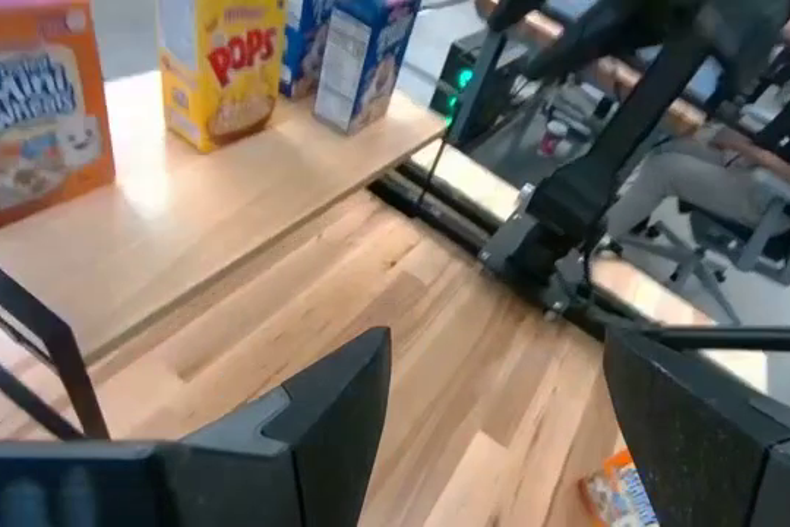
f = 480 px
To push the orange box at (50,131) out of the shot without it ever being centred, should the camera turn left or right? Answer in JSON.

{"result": "right"}

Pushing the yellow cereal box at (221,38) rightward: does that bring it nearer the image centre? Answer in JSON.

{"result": "yes"}

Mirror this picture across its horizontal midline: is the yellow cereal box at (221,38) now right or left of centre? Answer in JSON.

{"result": "left"}

